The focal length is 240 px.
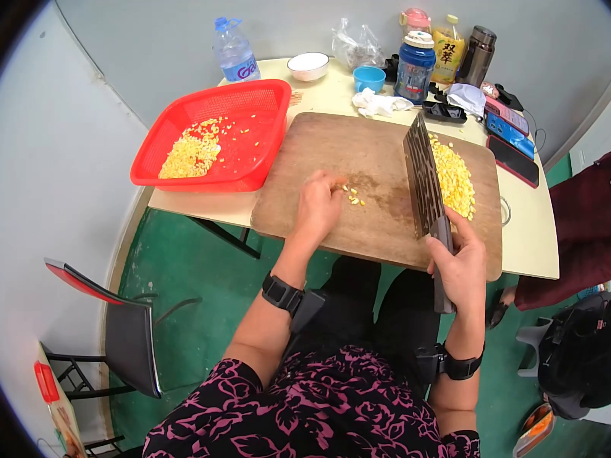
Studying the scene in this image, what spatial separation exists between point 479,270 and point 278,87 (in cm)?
49.2

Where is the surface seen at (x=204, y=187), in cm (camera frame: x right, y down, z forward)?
(-19.5, -8.0, 41.9)

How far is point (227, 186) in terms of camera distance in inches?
16.40

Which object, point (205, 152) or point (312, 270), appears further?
point (312, 270)

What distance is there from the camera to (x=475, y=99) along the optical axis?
16.65 inches

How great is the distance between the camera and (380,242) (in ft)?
1.144

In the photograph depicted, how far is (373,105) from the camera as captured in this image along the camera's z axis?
1.528 feet

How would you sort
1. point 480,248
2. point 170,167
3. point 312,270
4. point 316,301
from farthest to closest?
point 312,270
point 170,167
point 316,301
point 480,248

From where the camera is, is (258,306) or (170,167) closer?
(258,306)

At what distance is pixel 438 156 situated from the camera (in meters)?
0.375

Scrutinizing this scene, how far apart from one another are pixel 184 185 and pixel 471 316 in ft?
1.727

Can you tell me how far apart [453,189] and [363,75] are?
14.60 inches

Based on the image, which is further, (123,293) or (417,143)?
(123,293)

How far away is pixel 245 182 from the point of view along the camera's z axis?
411 millimetres

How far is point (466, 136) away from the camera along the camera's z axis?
42.4 cm

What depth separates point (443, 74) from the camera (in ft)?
1.532

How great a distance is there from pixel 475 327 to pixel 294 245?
0.255 meters

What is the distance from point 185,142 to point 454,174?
0.620 metres

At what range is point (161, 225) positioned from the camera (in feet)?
4.567

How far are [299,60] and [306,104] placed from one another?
157mm

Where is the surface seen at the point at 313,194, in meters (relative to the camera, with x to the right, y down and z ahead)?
(0.011, -0.046, 0.313)

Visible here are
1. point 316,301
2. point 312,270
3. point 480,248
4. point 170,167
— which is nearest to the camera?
point 480,248

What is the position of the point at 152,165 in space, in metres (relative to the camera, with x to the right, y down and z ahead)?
(-0.397, -0.162, 0.495)
